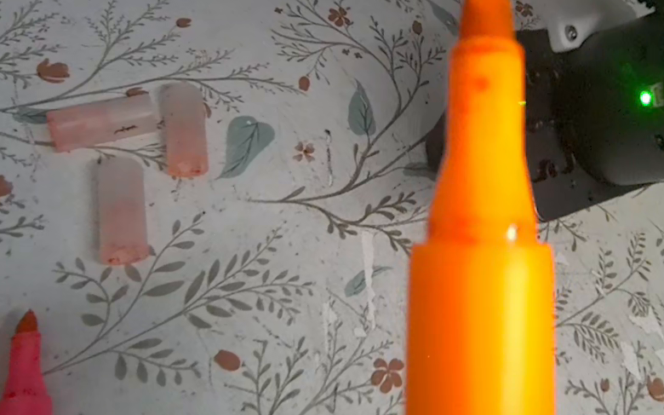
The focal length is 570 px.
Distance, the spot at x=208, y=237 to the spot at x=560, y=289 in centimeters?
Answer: 17.0 centimetres
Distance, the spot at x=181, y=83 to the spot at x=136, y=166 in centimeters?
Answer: 5.0 centimetres
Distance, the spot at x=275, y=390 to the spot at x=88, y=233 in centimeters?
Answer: 8.9 centimetres
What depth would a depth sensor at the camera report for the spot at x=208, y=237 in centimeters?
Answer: 25.4 centimetres
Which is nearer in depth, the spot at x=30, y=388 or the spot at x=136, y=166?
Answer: The spot at x=30, y=388
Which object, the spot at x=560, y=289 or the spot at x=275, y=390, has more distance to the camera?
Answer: The spot at x=560, y=289
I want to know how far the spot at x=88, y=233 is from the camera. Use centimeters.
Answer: 24.6 centimetres
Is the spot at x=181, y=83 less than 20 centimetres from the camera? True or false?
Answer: False
